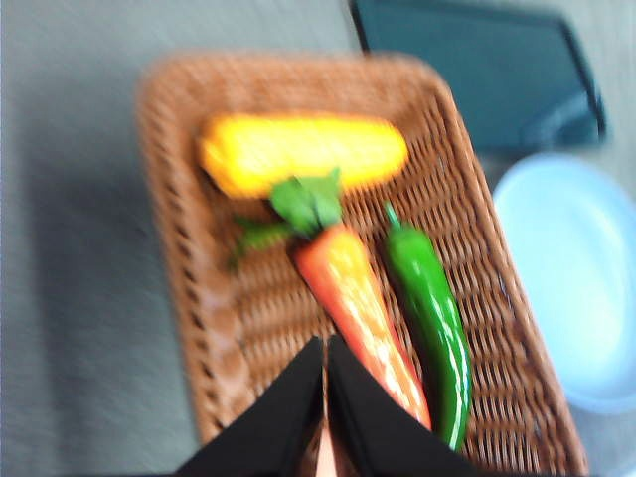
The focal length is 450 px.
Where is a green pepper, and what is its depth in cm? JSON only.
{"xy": [415, 267], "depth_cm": 27.9}
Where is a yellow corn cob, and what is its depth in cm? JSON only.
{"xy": [250, 151], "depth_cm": 23.5}
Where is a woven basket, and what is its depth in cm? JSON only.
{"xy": [245, 320], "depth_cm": 26.0}
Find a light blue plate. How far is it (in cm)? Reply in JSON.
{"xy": [568, 219], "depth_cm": 40.8}
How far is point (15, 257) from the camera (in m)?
0.23
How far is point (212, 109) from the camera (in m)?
0.26
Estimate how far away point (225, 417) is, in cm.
19.2
